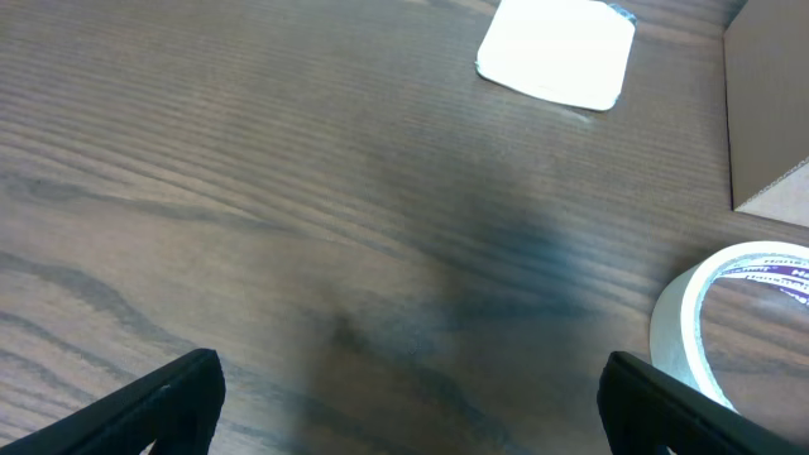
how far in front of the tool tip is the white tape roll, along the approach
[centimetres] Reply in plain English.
Measured along the approach axis, the fingertips are short of the white tape roll by 7.6 centimeters.
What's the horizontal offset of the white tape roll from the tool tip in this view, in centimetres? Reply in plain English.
The lateral offset of the white tape roll from the gripper fingertips is 15.3 centimeters to the right.
